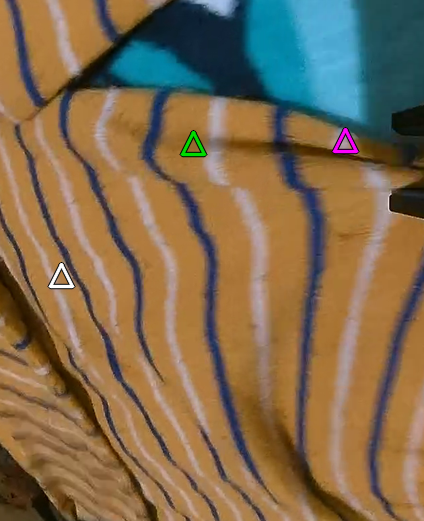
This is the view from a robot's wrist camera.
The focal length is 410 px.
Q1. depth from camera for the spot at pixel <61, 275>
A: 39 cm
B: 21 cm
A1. B

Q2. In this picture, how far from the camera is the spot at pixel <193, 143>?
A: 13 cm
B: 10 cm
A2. A

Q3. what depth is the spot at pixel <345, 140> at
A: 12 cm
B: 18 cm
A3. A

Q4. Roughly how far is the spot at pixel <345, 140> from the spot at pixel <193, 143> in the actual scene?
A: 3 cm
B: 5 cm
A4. B

